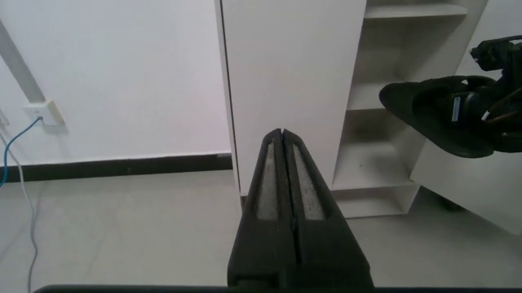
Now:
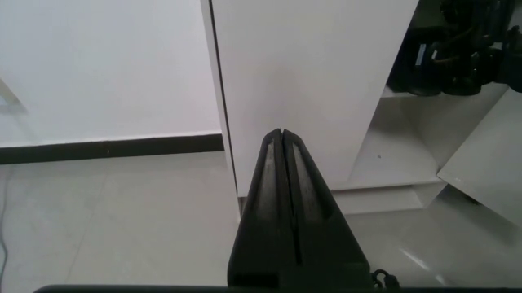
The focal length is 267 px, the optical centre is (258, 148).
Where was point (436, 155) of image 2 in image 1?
[406, 161]
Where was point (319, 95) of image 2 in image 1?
[302, 102]
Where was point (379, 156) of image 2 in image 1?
[359, 165]
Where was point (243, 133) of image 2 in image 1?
[247, 133]
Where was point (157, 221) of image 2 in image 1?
[170, 226]
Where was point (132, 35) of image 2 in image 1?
[162, 71]
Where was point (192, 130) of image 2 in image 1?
[202, 150]
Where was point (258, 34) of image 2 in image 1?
[258, 58]
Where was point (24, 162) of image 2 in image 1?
[55, 179]
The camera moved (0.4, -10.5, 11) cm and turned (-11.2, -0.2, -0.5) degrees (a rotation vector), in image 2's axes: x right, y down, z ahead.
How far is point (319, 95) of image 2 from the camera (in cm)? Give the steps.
Match in image 1: (302, 102)
Lens distortion: small
Without the rotation = (302, 102) rotated by (11.2, 0.2, 0.5) degrees = (306, 46)
Disparity in y = 46 - 95 = -49 px
Pixels from centre = 46 - 148 = -102 px
Depth = (focal length × move down - pixels from centre × move ahead) / disparity = (267 × (-10.5) - (-102) × 11) / (-49) = (-2803.5 - (-1122)) / (-49) = -1681.5 / (-49) = 34.3 cm
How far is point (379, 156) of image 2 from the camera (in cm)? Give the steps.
Match in image 1: (359, 165)
Lens distortion: small
Without the rotation = (359, 165) rotated by (11.2, 0.2, 0.5) degrees = (361, 113)
Disparity in y = 113 - 156 = -43 px
Pixels from centre = 113 - 148 = -35 px
Depth = (focal length × move down - pixels from centre × move ahead) / disparity = (267 × (-10.5) - (-35) × 11) / (-43) = (-2803.5 - (-385)) / (-43) = -2418.5 / (-43) = 56.2 cm
